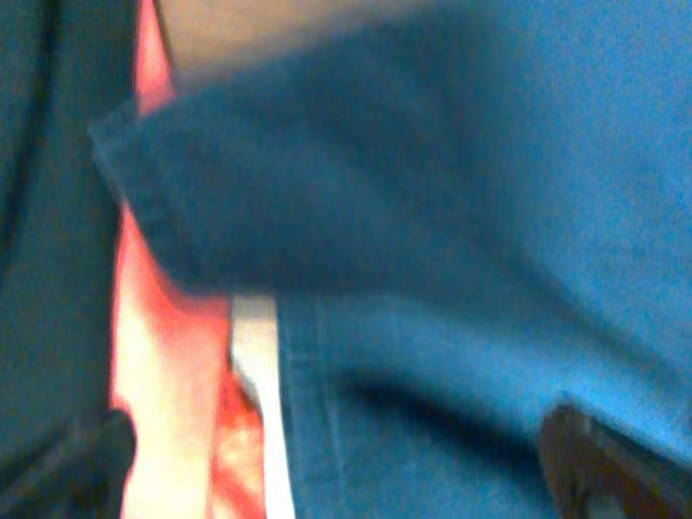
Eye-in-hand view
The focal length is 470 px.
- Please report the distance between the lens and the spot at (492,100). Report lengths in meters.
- Roughly 0.186 metres.
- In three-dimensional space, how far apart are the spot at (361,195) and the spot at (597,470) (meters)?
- Roughly 0.123 metres.
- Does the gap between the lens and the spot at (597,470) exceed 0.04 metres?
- Yep.
